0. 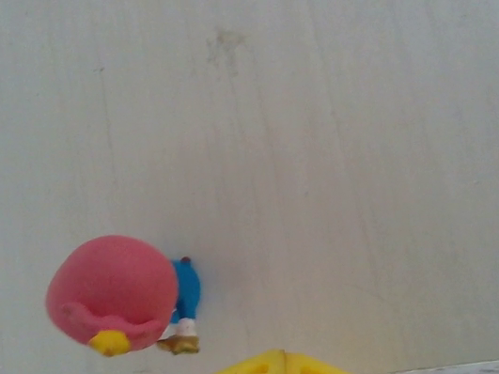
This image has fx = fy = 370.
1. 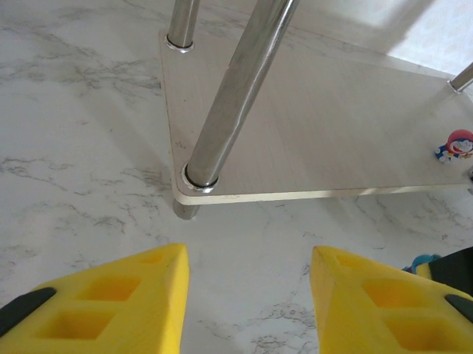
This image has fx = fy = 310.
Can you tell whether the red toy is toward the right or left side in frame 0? left
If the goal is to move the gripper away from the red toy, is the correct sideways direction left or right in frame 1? left
